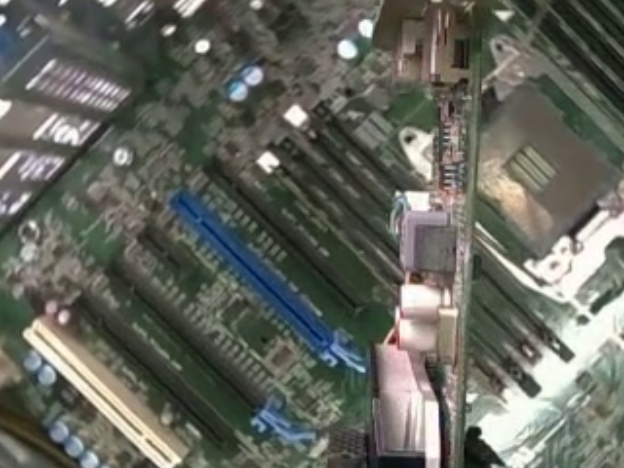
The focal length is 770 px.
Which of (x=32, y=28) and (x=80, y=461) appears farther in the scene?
(x=80, y=461)

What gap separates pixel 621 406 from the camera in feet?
1.079

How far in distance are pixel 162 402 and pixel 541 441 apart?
16.6 cm

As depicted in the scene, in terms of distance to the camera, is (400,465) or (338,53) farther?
(338,53)

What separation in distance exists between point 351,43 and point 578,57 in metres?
0.096

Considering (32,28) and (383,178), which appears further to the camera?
(383,178)

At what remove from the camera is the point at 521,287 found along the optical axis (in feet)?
1.074

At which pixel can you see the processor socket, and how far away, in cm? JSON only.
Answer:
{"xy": [556, 160], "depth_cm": 32.3}

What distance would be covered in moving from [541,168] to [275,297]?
0.413 feet

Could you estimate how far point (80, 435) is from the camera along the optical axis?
1.125 feet

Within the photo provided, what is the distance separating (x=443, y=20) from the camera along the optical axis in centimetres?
13.1

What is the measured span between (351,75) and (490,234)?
91mm

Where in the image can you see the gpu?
(435, 229)

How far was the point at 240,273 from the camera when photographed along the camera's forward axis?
0.328 metres

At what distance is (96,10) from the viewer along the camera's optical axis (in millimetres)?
291

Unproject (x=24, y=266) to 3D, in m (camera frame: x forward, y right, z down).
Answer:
(0.344, -0.125, 0.014)

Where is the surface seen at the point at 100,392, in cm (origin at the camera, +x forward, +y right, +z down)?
(33.2, -8.9, 6.7)

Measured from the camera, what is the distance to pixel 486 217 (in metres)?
0.327

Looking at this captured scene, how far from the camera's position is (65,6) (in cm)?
26.5

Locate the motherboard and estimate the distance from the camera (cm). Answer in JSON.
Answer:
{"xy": [236, 131], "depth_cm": 33.3}
